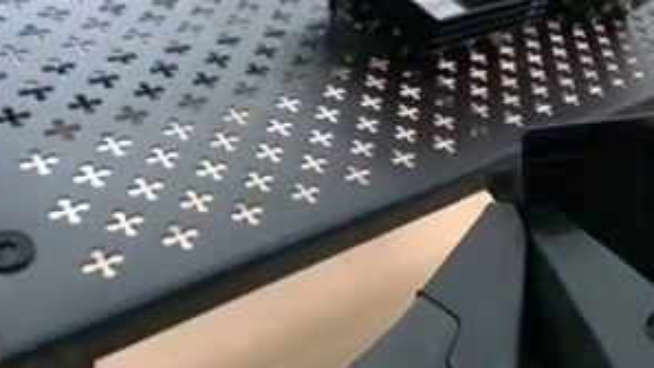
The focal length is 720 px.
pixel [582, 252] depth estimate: 0.085 meters
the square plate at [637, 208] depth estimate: 0.114 meters
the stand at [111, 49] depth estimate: 0.204 meters
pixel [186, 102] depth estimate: 0.194 meters
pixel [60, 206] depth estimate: 0.160 meters
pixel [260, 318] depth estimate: 0.319 meters
